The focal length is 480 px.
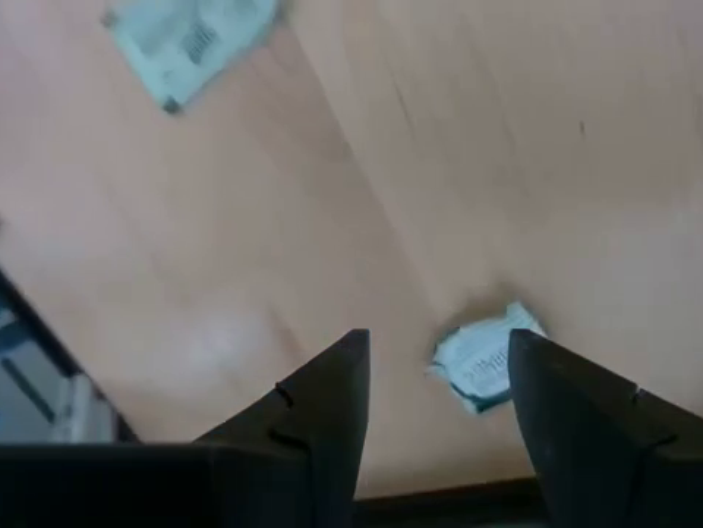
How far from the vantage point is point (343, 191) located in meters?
0.165

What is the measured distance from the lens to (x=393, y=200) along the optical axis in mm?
160

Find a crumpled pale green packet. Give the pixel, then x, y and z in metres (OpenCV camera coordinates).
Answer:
[482,360], at (0.049, 0.036, 0.172)

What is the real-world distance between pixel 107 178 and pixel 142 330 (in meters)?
0.074

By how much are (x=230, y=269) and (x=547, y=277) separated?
123 mm

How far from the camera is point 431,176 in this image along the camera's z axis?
152mm

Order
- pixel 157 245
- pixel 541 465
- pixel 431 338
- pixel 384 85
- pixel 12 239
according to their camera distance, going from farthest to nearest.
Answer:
1. pixel 12 239
2. pixel 157 245
3. pixel 431 338
4. pixel 384 85
5. pixel 541 465

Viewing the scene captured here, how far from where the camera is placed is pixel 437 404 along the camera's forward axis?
191 mm

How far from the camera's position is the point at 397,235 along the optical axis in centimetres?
16.5

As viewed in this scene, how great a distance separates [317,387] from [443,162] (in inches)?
3.81

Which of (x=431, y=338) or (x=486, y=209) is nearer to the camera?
(x=486, y=209)

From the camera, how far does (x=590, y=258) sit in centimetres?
14.5

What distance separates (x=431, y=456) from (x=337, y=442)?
5.85 inches

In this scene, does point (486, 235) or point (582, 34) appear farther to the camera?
point (486, 235)

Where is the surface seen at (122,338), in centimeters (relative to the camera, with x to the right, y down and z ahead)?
(-11.1, 3.6, 24.0)

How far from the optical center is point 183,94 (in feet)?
0.562

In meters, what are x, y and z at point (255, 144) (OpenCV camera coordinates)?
(-0.033, -0.042, 0.169)

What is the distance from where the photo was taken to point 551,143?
135mm
